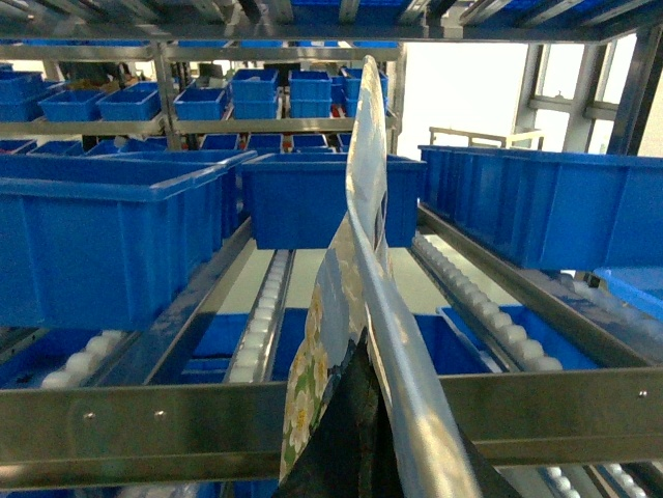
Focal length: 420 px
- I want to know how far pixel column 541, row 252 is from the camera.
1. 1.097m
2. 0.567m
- 2. 0.567m
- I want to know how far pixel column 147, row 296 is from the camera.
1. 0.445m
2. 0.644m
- 1. 0.445m
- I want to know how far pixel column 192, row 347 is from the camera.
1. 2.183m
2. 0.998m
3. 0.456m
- 3. 0.456m
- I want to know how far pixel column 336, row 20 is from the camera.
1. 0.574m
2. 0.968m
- 2. 0.968m
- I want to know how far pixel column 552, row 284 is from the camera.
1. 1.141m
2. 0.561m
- 2. 0.561m
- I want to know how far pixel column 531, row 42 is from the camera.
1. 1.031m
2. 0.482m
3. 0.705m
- 1. 1.031m
